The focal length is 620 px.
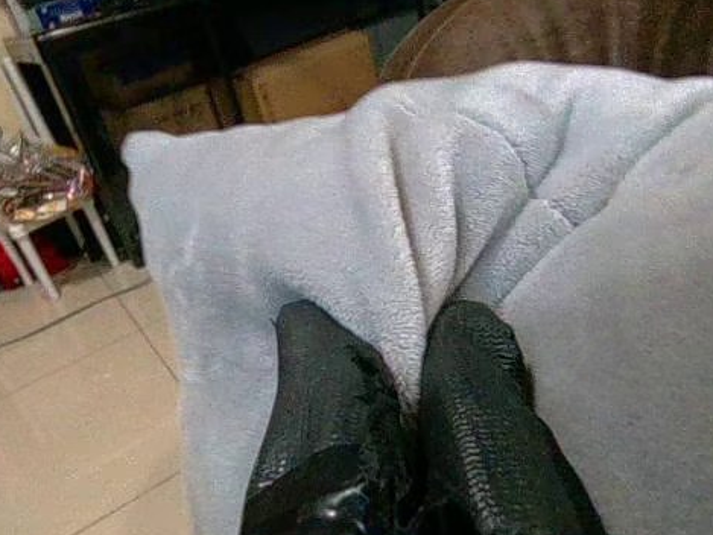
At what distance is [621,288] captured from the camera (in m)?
0.08

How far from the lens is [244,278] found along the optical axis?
0.11m

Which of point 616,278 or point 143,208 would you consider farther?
point 143,208

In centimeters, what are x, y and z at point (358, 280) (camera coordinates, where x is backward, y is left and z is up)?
(-9.1, 0.0, -0.2)

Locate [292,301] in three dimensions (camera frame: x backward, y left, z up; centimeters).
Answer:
(-10.0, 1.0, -0.6)

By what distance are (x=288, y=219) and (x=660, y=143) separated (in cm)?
6.6

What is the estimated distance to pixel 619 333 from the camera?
3.04 inches

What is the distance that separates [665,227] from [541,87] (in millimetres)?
53

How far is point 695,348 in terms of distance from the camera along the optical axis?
0.07 metres

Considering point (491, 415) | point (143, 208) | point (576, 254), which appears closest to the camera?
point (491, 415)

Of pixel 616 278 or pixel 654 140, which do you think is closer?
pixel 616 278

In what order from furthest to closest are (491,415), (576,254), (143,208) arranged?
(143,208) → (576,254) → (491,415)

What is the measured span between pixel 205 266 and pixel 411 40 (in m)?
0.69

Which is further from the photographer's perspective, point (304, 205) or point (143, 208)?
point (143, 208)

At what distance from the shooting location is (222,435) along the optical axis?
11.5 cm

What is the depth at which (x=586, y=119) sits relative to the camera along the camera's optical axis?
0.391 feet

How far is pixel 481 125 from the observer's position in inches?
4.60

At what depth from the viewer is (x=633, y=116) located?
11.5cm

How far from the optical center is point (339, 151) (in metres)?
0.11

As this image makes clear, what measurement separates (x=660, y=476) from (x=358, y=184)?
61 millimetres

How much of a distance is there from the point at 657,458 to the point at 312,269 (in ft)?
0.18

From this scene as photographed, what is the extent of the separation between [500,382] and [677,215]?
0.04m

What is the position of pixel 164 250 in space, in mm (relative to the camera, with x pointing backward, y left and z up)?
(-133, 41, 4)
